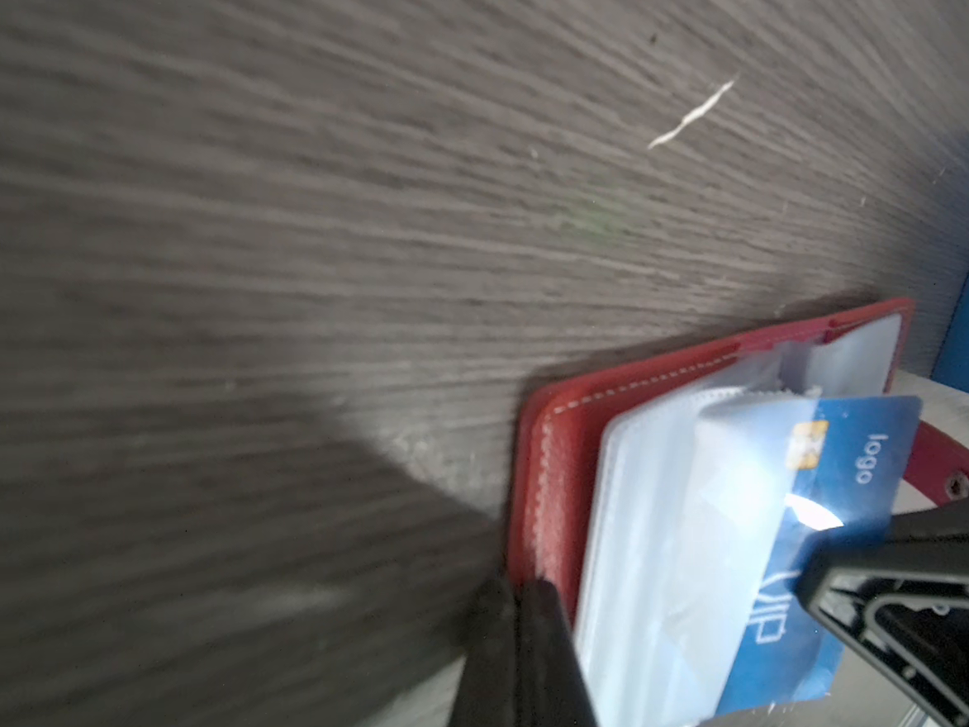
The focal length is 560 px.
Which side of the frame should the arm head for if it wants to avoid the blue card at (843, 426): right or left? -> left
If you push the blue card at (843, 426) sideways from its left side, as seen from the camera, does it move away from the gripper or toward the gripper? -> away from the gripper
